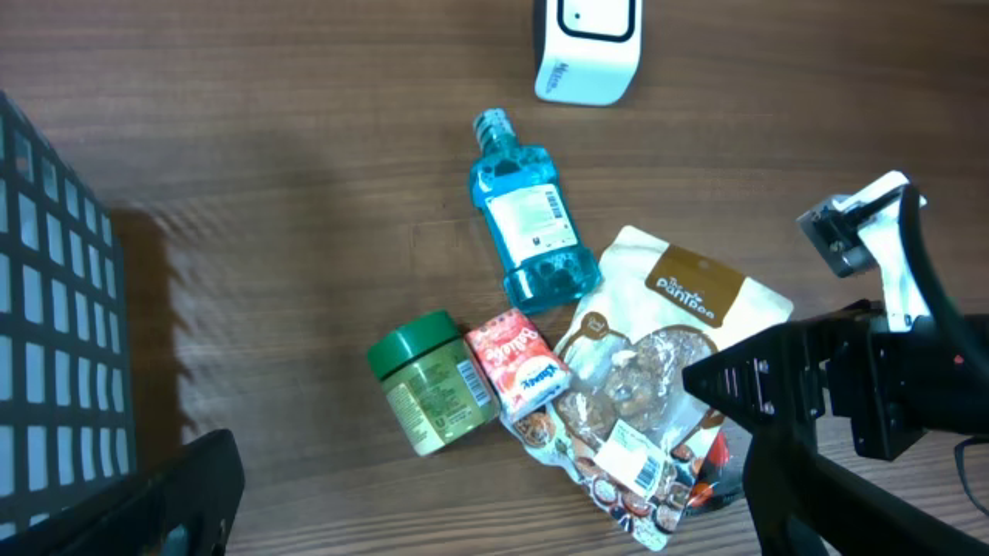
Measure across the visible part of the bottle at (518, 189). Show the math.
True size ≈ 17.5 cm
Endpoints: (488, 110), (561, 303)
Size in the image = sqrt((561 - 488)^2 + (303 - 110)^2) = 206 px
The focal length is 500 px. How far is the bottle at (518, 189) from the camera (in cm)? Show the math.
Distance from the camera = focal length * true size / size in the image = 500 * 17.5 / 206 = 42.5 cm
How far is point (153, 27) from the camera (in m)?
0.426
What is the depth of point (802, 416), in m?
0.232
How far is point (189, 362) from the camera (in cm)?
36.1
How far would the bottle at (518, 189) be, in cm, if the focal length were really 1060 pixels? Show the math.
Distance from the camera = focal length * true size / size in the image = 1060 * 17.5 / 206 = 90.0 cm
